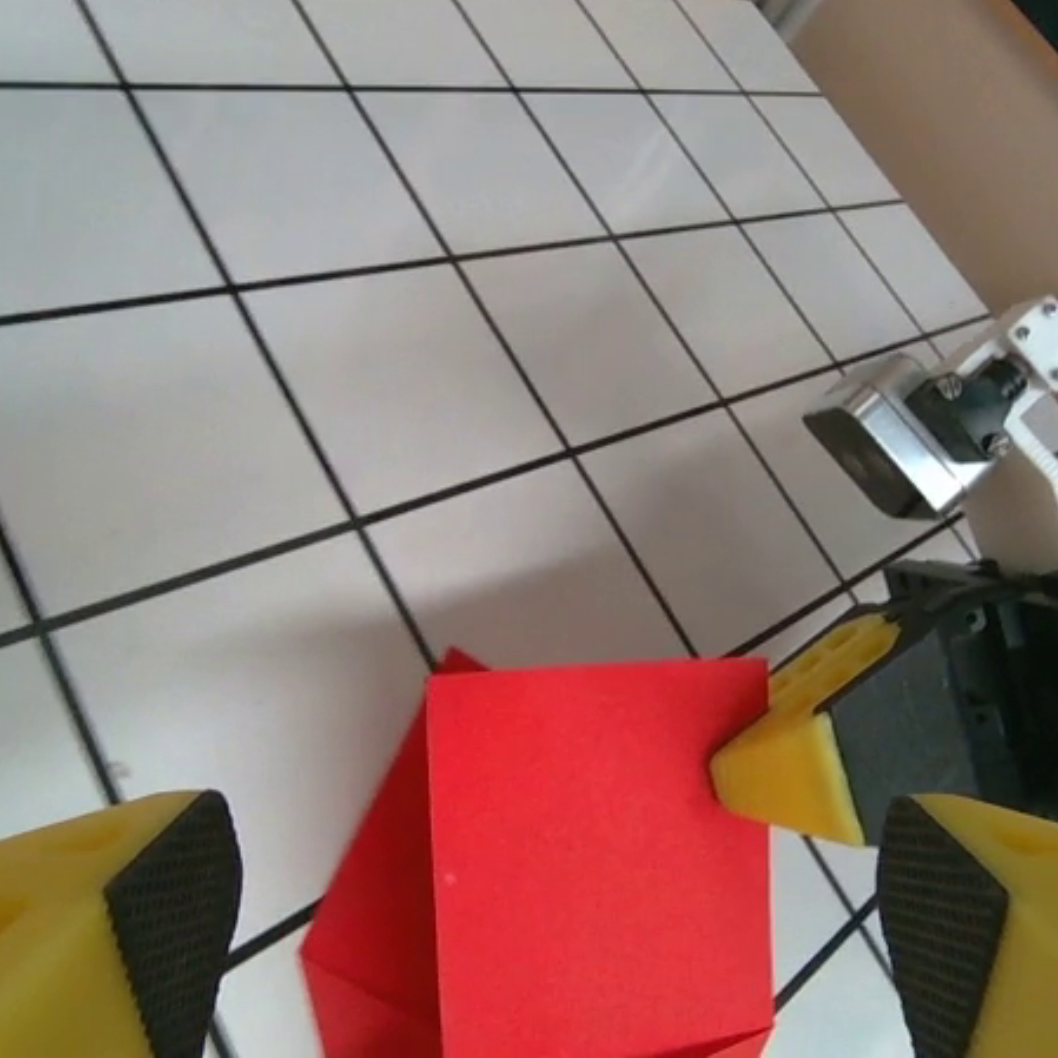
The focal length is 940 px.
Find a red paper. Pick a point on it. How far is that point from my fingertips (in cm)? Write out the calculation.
Where the fingertips would meet: at (558, 837), depth ≈ 9.4 cm
Red paper: at (545, 891), depth ≈ 22.6 cm
Forward = object depth - fingertip depth = 22.6 - 9.4 = 13.2 cm
Right of the fingertips ≈ -0.1 cm
Down from the fingertips ≈ 6.2 cm
Straight-line distance = sqrt(forward^2 + right^2 + down^2) = sqrt(13.2^2 + (-0.1)^2 + 6.2^2) = 14.6 cm
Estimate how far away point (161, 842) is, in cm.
7.9
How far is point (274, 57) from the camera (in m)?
0.406
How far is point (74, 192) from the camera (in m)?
0.322
